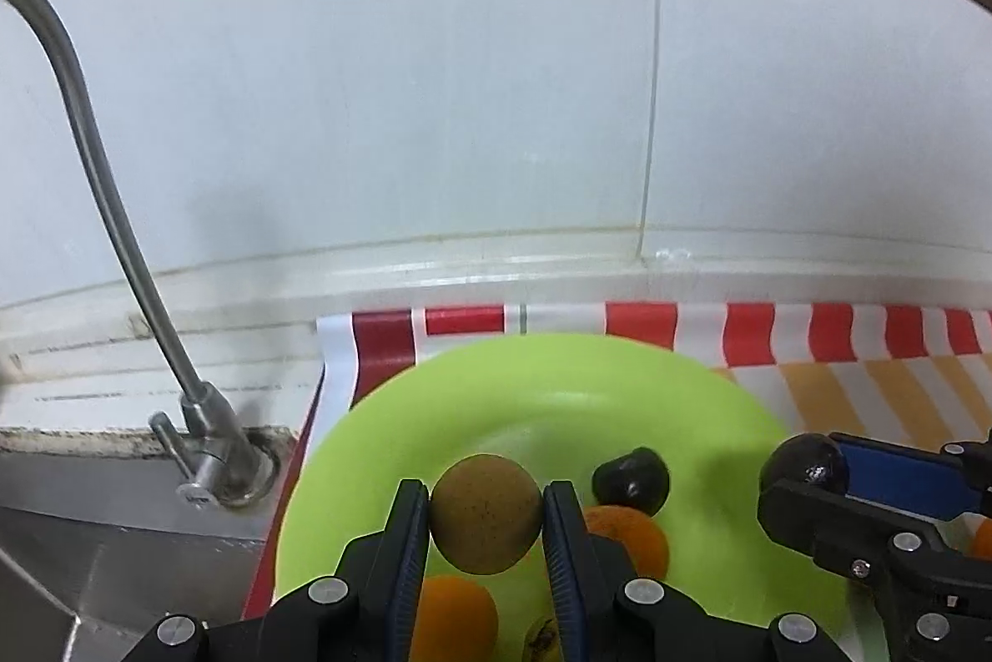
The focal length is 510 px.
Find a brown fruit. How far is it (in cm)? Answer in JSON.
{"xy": [488, 500], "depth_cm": 11.0}
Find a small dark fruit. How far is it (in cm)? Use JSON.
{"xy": [636, 482], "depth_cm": 18.0}
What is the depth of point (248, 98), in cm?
20.4
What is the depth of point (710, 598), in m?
0.163
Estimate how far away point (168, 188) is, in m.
0.230
